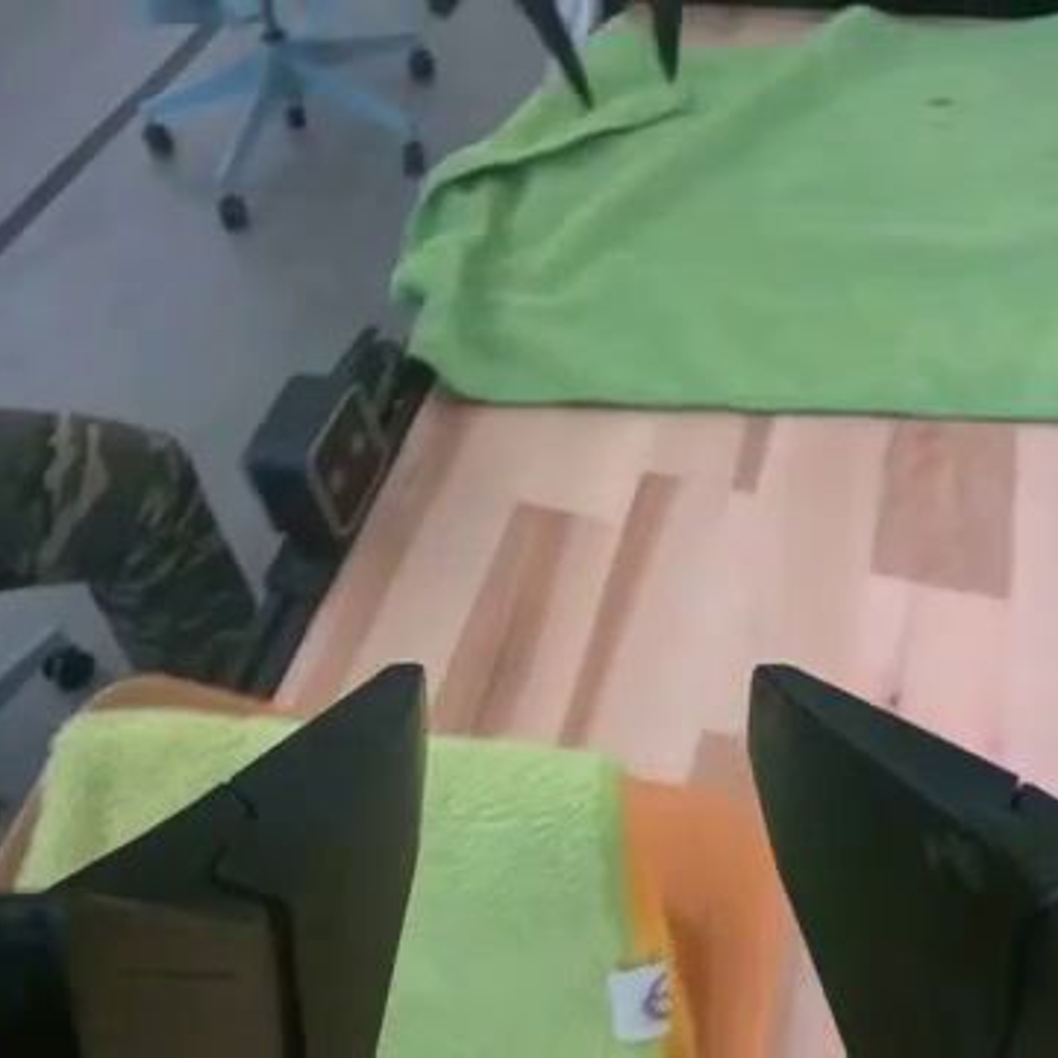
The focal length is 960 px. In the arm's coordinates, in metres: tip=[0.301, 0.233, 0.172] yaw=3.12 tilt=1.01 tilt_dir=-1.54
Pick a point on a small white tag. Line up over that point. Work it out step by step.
Small white tag: at (642, 985)
Going straight down, the gripper lands at: (599, 962)
Error right in the image ≈ 0.009 m
Error up in the image ≈ -0.004 m
Image right, in the arm's axes = (cos(yaw), sin(yaw)) = (cos(3.12), sin(3.12)) = (-1.000, 0.022)
Image up, in the arm's axes = (-sin(yaw), cos(yaw)) = (-0.022, -1.000)
Move = error right · image right + error up · image up = 0.009 · (-1.000, 0.022) + (-0.004) · (-0.022, -1.000) = (-0.009, 0.004) m
Target = tip + move = (0.301, 0.233) + (-0.009, 0.004) = (0.292, 0.237) m
Distance to move = √((-0.009)² + 0.004²) = 0.010 m
Lined up before moving (within 0.02 m)? 0.010 < 0.02, so yes
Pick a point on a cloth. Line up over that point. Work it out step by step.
Cloth: at (877, 221)
Going straight down, the gripper lands at: (599, 962)
Error right in the image ≈ 0.151 m
Error up in the image ≈ 0.332 m
Image right, in the arm's axes = (cos(yaw), sin(yaw)) = (cos(3.12), sin(3.12)) = (-1.000, 0.022)
Image up, in the arm's axes = (-sin(yaw), cos(yaw)) = (-0.022, -1.000)
Move = error right · image right + error up · image up = 0.151 · (-1.000, 0.022) + 0.332 · (-0.022, -1.000) = (-0.158, -0.329) m
Target = tip + move = (0.301, 0.233) + (-0.158, -0.329) = (0.143, -0.096) m
Distance to move = √((-0.158)² + (-0.329)²) = 0.365 m
Lined up before moving (within 0.02 m)? 0.365 ≥ 0.02, so no
